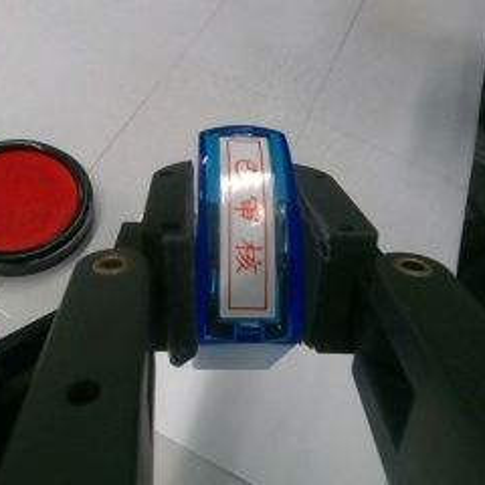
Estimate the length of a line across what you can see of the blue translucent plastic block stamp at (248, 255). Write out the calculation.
Real span ~ 6.0 cm
Endpoints: (247, 367), (251, 129)
Span in the image = sqrt((251 - 247)**2 + (367 - 129)**2) = 238 px
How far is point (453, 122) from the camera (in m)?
0.296
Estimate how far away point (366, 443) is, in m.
0.184
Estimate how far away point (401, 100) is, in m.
0.299
